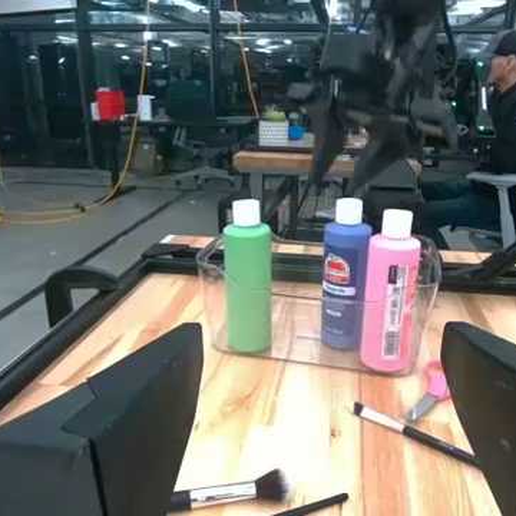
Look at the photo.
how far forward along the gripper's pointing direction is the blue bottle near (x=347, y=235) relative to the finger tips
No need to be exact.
around 342 millimetres

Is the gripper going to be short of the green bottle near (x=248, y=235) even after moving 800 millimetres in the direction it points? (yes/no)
no

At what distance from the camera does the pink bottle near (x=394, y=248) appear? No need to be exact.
around 433 millimetres

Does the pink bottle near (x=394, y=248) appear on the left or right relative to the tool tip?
right

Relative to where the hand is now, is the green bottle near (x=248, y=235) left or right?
left

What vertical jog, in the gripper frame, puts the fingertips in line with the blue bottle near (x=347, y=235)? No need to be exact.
down 76 millimetres

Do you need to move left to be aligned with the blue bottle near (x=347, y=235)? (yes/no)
no

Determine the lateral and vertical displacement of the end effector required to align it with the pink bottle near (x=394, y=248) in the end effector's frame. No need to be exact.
right 88 millimetres; down 80 millimetres

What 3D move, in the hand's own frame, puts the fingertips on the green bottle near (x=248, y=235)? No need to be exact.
left 51 millimetres; down 77 millimetres; forward 345 millimetres

